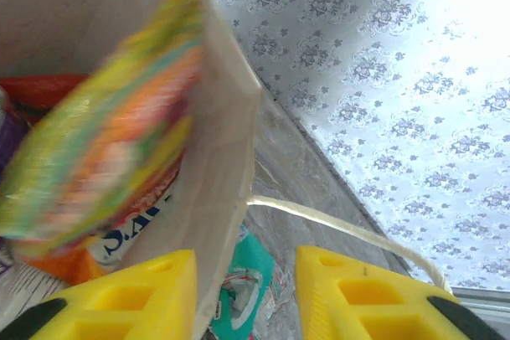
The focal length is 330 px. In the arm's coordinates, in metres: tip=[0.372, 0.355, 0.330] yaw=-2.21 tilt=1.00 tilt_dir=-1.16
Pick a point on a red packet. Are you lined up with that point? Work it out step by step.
Red packet: at (41, 89)
Where the gripper would land, going straight down: (92, 267)
Error right in the picture ≈ -0.055 m
Error up in the picture ≈ 0.115 m
Picture right, in the arm's axes = (cos(yaw), sin(yaw)) = (cos(-2.21), sin(-2.21)) = (-0.597, -0.803)
Picture up, in the arm's axes = (-sin(yaw), cos(yaw)) = (0.803, -0.597)
Move = error right × picture right + error up × picture up = -0.055 × (-0.597, -0.803) + 0.115 × (0.803, -0.597) = (0.125, -0.024) m
Target = tip + move = (0.372, 0.355) + (0.125, -0.024) = (0.497, 0.331) m
Distance to move = √(0.125² + (-0.024)²) = 0.127 m
Lined up (within 0.02 m)? 0.127 ≥ 0.02, so no
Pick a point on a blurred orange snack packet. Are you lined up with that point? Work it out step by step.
Blurred orange snack packet: at (100, 147)
Where the gripper would land, going straight down: (92, 267)
Error right in the picture ≈ -0.030 m (as if seen from straight overhead; perspective puts the point's pixel right of the landing spot)
Error up in the picture ≈ 0.047 m
Picture right, in the arm's axes = (cos(yaw), sin(yaw)) = (cos(-2.21), sin(-2.21)) = (-0.597, -0.803)
Picture up, in the arm's axes = (-sin(yaw), cos(yaw)) = (0.803, -0.597)
Move = error right × picture right + error up × picture up = -0.030 × (-0.597, -0.803) + 0.047 × (0.803, -0.597) = (0.056, -0.004) m
Target = tip + move = (0.372, 0.355) + (0.056, -0.004) = (0.428, 0.351) m
Distance to move = √(0.056² + (-0.004)²) = 0.056 m
Lined up (within 0.02 m)? 0.056 ≥ 0.02, so no
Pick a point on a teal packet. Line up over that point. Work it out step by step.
Teal packet: at (244, 276)
Where the gripper would land, going straight down: (92, 267)
Error right in the picture ≈ 0.194 m
Error up in the picture ≈ -0.011 m
Picture right, in the arm's axes = (cos(yaw), sin(yaw)) = (cos(-2.21), sin(-2.21)) = (-0.597, -0.803)
Picture up, in the arm's axes = (-sin(yaw), cos(yaw)) = (0.803, -0.597)
Move = error right × picture right + error up × picture up = 0.194 × (-0.597, -0.803) + (-0.011) × (0.803, -0.597) = (-0.125, -0.149) m
Target = tip + move = (0.372, 0.355) + (-0.125, -0.149) = (0.247, 0.206) m
Distance to move = √((-0.125)² + (-0.149)²) = 0.194 m
Lined up before the move (within 0.02 m)? 0.194 ≥ 0.02, so no
